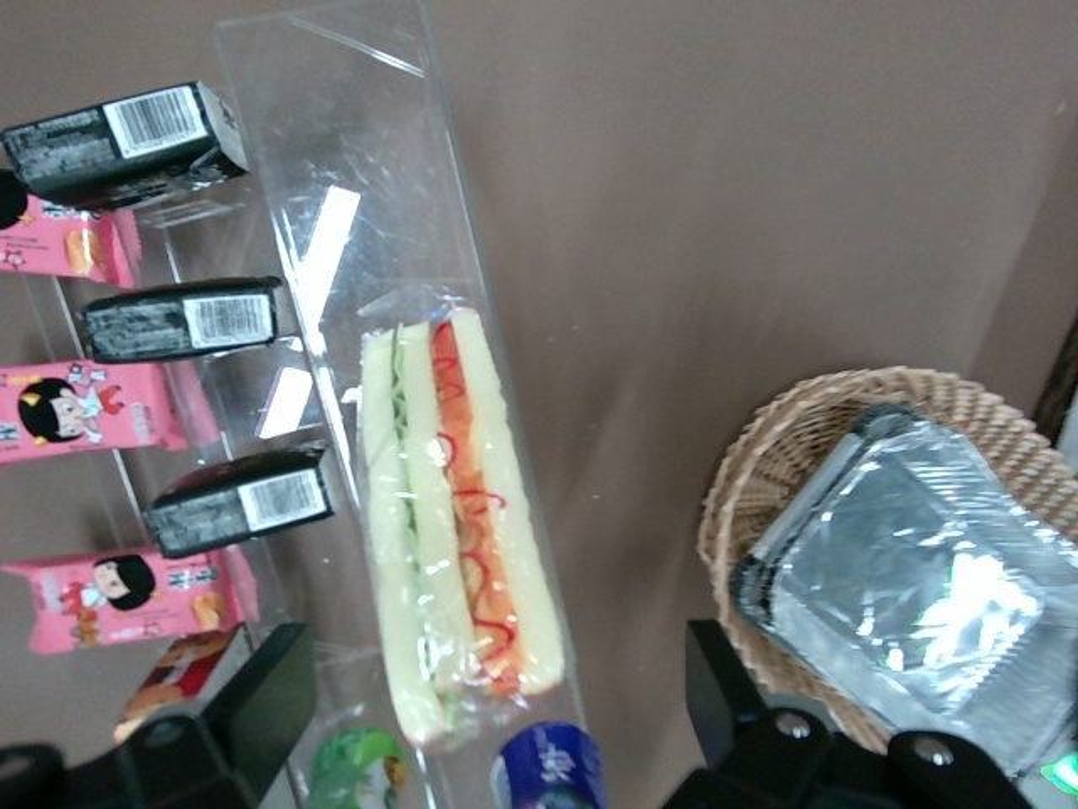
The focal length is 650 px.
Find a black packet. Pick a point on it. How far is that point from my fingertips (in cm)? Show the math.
Where the fingertips would meet: at (505, 628), depth ≈ 15.5 cm
Black packet: at (122, 152), depth ≈ 24.3 cm
Ahead = object depth - fingertip depth = 24.3 - 15.5 = 8.8 cm
Right of the fingertips ≈ -15.1 cm
Down from the fingertips ≈ -14.9 cm
Total distance = √(ahead² + right² + down²) = √(8.8² + (-15.1)² + (-14.9)²) = 23.0 cm
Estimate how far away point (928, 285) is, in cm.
44.2
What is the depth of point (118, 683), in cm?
42.0
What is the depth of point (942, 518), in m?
0.418
